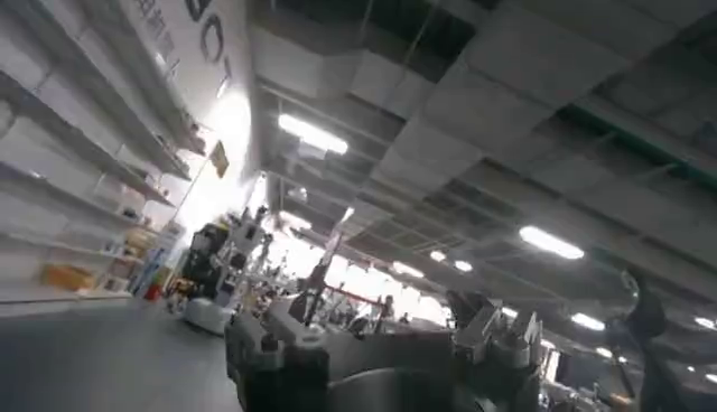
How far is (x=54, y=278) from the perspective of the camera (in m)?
2.818

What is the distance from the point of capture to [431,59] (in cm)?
492.0

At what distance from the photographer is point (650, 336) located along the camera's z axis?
1035 mm

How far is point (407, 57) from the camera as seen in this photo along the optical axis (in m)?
4.921

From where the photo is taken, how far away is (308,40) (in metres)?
5.083
